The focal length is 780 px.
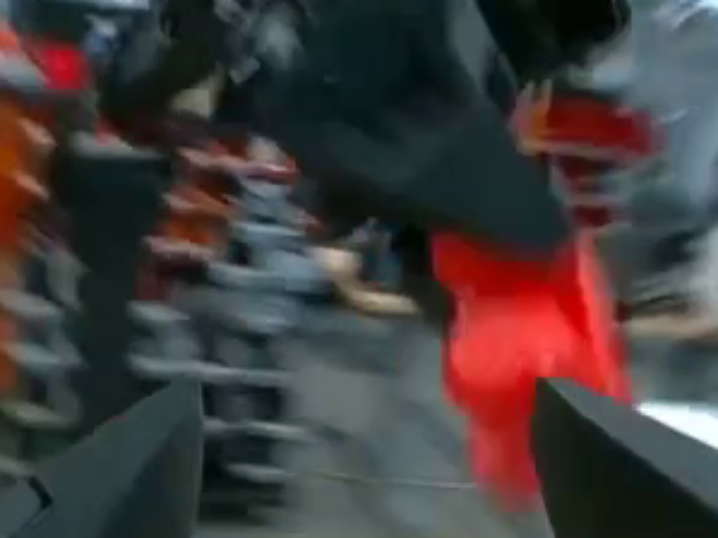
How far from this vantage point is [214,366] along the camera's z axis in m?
2.222

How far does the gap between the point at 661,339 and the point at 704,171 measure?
2.366 meters

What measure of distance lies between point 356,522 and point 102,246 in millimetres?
2154

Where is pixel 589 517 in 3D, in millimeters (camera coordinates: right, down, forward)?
(26, 28, 90)

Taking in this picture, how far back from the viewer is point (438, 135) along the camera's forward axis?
17.9cm

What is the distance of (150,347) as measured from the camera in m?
2.164

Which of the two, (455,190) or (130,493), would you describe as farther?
(455,190)

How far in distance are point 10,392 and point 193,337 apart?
64.1 cm

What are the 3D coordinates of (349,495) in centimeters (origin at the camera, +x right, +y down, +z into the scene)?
(-4.1, 78.4, 267.8)

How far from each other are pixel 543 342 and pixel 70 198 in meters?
0.432

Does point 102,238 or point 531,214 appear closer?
point 531,214

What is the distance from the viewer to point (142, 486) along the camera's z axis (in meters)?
0.073

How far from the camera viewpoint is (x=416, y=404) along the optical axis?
3.510m

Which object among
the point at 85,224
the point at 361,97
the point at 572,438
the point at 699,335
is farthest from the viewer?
the point at 699,335

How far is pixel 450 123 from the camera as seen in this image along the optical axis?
0.179m

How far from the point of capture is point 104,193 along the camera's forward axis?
53.7 centimetres

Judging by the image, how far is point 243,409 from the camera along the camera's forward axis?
2278 millimetres

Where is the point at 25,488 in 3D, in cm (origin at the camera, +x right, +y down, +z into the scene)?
(-3.1, 2.0, 6.8)

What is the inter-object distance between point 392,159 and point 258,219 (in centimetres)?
202.9

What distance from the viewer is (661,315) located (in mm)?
2689

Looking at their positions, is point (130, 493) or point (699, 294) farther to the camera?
point (699, 294)

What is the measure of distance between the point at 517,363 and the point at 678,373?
10.279 feet

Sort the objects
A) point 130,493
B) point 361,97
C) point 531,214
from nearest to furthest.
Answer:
point 130,493
point 531,214
point 361,97
